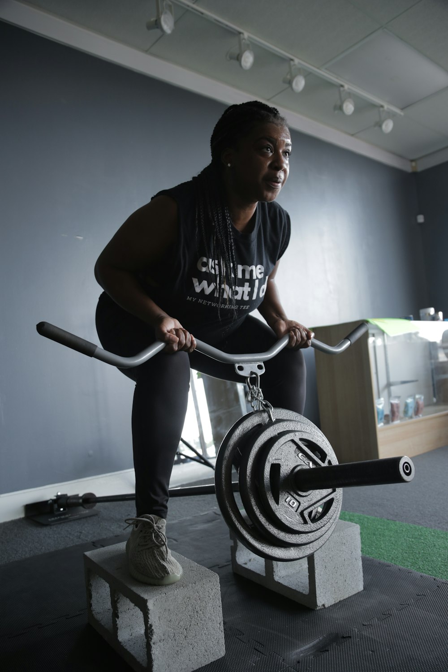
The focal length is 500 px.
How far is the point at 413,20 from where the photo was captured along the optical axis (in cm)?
291

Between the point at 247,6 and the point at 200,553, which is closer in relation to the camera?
the point at 200,553

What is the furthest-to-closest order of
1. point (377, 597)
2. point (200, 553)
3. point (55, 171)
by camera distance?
point (55, 171) > point (200, 553) > point (377, 597)

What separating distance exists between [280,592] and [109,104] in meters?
2.61

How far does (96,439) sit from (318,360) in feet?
4.86

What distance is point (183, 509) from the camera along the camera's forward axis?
88.6 inches

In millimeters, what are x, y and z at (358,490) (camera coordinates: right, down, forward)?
(637, 730, 2350)

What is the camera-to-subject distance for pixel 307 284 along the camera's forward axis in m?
3.71

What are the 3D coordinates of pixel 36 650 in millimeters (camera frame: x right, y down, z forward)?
(-419, 702, 1109)

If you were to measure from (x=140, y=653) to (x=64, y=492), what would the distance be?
58.3 inches

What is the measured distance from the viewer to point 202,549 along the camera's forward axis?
1.70 meters

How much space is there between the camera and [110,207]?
274cm

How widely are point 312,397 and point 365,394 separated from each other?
0.75 metres

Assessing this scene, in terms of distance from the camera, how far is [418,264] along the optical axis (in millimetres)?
4738

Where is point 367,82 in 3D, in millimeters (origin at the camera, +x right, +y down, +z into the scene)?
(1024, -1812, 3551)

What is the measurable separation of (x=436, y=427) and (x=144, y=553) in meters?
2.67

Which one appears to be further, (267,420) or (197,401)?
(197,401)

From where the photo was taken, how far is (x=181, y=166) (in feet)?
10.1

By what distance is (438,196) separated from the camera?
15.5ft

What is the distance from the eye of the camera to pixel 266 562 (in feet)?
4.41

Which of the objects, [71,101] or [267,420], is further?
[71,101]

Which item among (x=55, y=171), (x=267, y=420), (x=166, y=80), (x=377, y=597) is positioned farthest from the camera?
(x=166, y=80)

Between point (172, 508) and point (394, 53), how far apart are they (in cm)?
309
